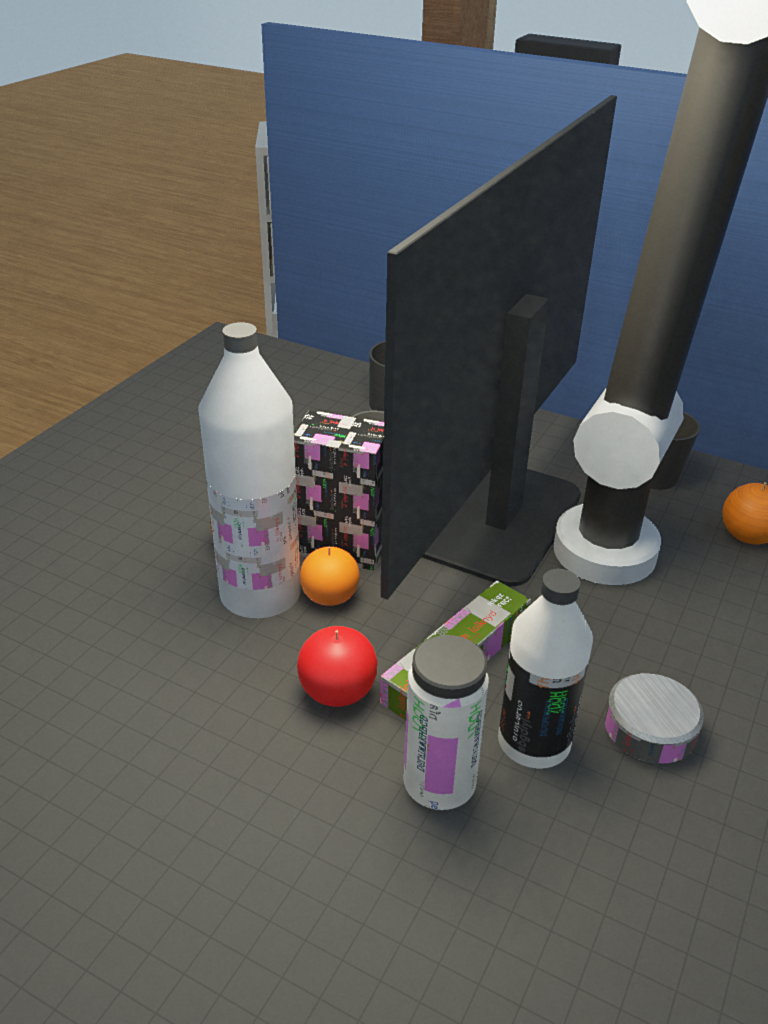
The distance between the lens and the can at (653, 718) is eighty-five centimetres.
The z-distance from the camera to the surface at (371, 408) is one hundred thirty-five centimetres.
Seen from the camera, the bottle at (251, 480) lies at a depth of ninety centimetres.
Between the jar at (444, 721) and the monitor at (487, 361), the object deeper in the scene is the monitor.
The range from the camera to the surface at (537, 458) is one hundred twenty-six centimetres.
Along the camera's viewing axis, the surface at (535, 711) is eighty-one centimetres out.
